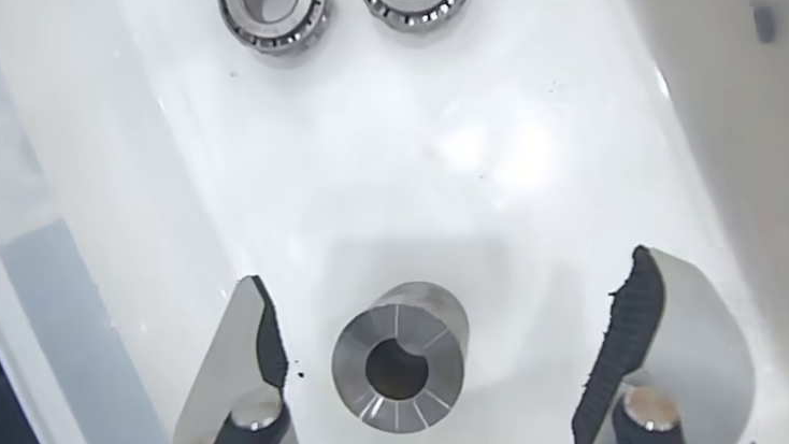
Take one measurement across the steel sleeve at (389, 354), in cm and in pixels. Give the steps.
Physical size ≈ 3.6 cm
Opposite edges: (334, 349), (464, 363)
Size in the image = √((464 - 334)² + (363 - 349)²) = 131 px
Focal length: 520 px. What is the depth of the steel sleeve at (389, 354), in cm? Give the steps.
Distance = focal length × physical size / size in the image = 520 × 3.6 / 131 = 14.3 cm
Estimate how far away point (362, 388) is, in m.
0.143
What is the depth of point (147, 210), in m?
0.197
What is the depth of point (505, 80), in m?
0.176
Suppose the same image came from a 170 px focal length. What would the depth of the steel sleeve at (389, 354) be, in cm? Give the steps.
Distance = focal length × physical size / size in the image = 170 × 3.6 / 131 = 4.7 cm
